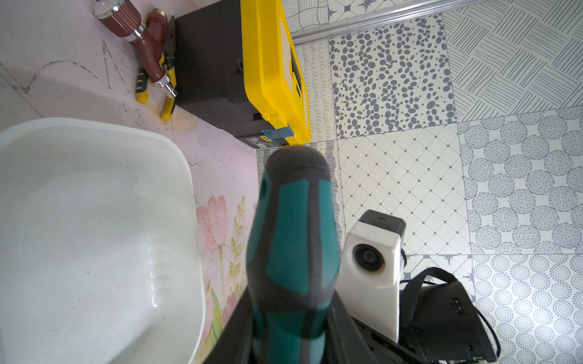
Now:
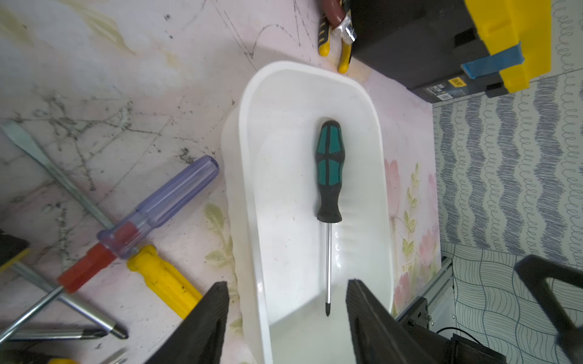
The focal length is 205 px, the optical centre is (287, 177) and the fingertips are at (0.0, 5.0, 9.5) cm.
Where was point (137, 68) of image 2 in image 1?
out of view
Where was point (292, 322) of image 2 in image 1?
out of view
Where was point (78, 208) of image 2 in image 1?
out of view
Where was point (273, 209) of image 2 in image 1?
[52, 268]
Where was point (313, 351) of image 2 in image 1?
out of view
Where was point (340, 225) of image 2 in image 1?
[156, 265]
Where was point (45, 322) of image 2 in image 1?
out of view
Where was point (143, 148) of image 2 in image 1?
out of view
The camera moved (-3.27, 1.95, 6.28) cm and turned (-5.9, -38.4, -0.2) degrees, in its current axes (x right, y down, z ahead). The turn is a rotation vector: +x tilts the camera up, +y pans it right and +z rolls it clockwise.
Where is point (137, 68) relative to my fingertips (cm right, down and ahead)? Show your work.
Same point in image 1: out of view, so can't triangulate
Estimated depth ≈ 14.5 cm
Right of the camera ≈ -10.7 cm
Down from the camera ≈ -7.3 cm
From the fingertips = (right, down, depth) - fingertips = (-10.7, -7.3, 14.5) - (0.0, 5.0, 9.5) = (-10.7, -12.3, 5.0) cm
Is that point where the fingertips would close? no
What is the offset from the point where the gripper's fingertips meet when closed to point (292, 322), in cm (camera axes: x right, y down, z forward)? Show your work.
Same point in image 1: out of view, so can't triangulate
Estimated depth ≈ 21.6 cm
Right of the camera ≈ 0.5 cm
Down from the camera ≈ 14.4 cm
From the fingertips = (right, down, depth) - fingertips = (0.5, 14.4, 21.6) - (0.0, 5.0, 9.5) = (0.5, 9.4, 12.1) cm
Is that point where the fingertips would close? no
